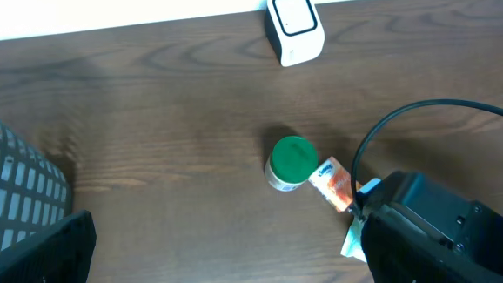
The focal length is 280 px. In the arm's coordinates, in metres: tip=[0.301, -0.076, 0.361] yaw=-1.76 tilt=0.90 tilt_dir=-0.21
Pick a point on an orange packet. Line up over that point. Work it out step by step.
Orange packet: pixel (330, 178)
Spot straight below the gripper: (219, 252)
Error right in the picture: about 0.174 m
Error up in the picture: about 0.108 m
Picture right, in the arm's axes = (cos(yaw), sin(yaw)) = (cos(-1.76), sin(-1.76)) = (-0.188, -0.982)
Picture up, in the arm's axes = (-sin(yaw), cos(yaw)) = (0.982, -0.188)
Move = error right * picture right + error up * picture up = 0.174 * (-0.188, -0.982) + 0.108 * (0.982, -0.188) = (0.073, -0.191) m
New position = tip + move = (0.301, -0.076) + (0.073, -0.191) = (0.374, -0.267) m
Distance to move = sqrt(0.073^2 + (-0.191)^2) = 0.204 m
Lined up before moving (within 0.02 m)? 0.204 >= 0.02, so no
